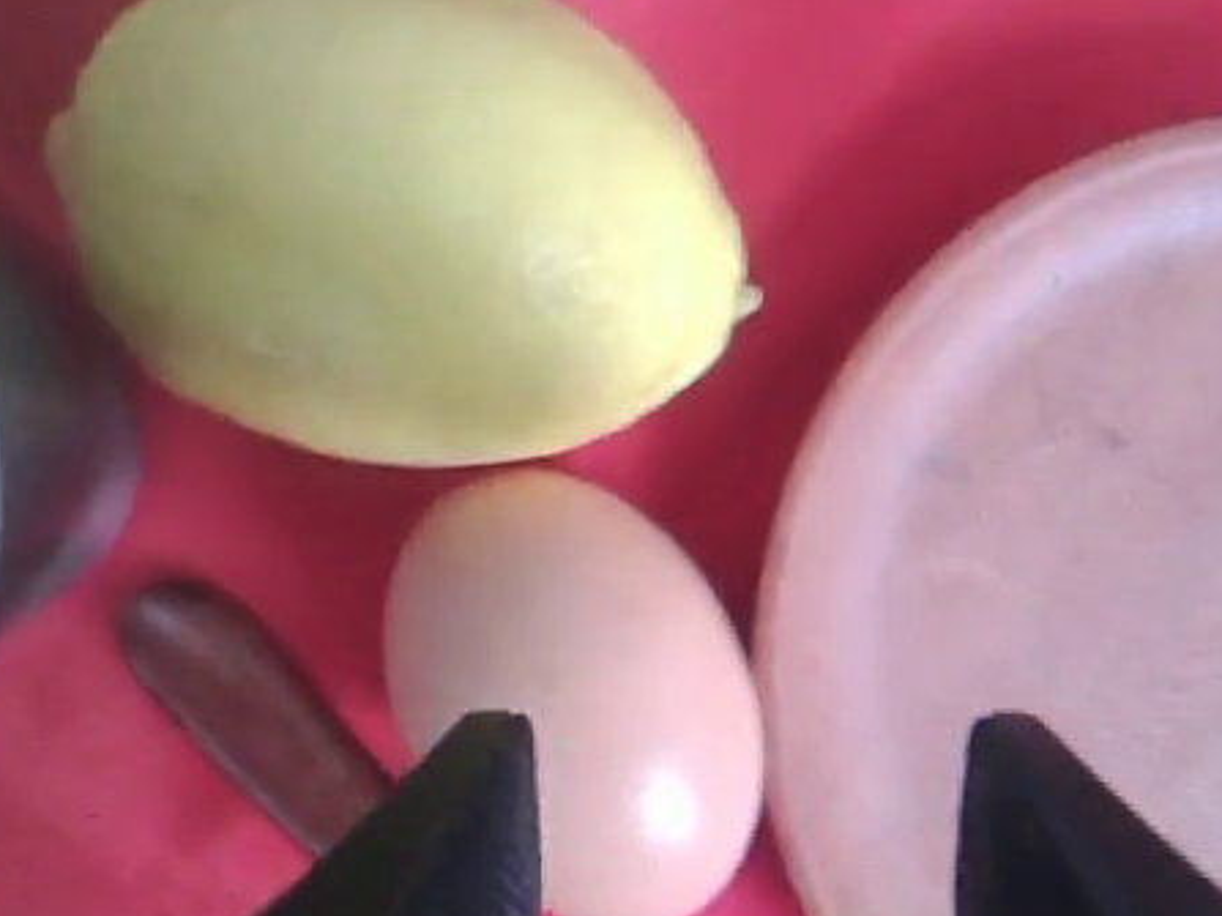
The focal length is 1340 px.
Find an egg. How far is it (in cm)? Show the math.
Pixel: (580, 695)
Endpoints: (430, 512), (735, 873)
Size in pixels = sqrt((735 - 430)**2 + (873 - 512)**2) = 473 px
True size ~ 5.6 cm
Distance from the camera = focal length * true size / size in pixels = 1340 * 5.6 / 473 = 15.9 cm
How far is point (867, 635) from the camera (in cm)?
17.9
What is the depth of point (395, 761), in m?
0.179
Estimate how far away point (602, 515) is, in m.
0.157
